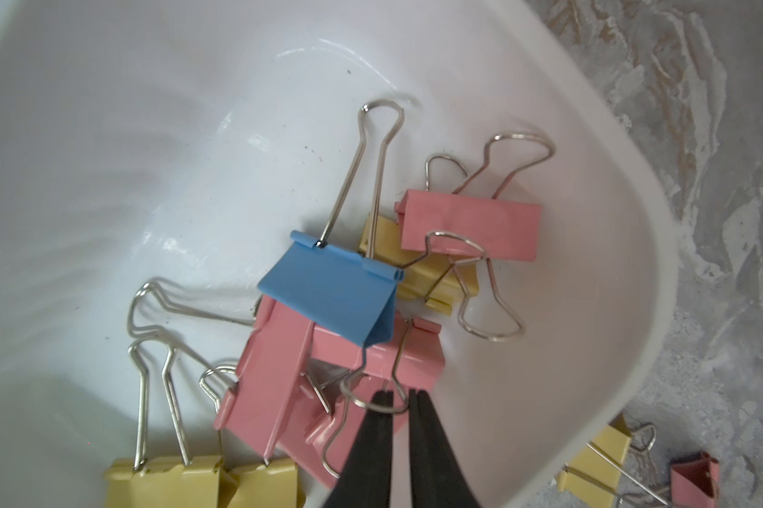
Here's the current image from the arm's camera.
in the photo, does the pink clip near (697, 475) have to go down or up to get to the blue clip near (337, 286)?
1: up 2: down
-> 1
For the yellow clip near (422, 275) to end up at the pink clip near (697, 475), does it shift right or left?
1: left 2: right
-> 2
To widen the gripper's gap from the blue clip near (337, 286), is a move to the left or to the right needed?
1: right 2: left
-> 1
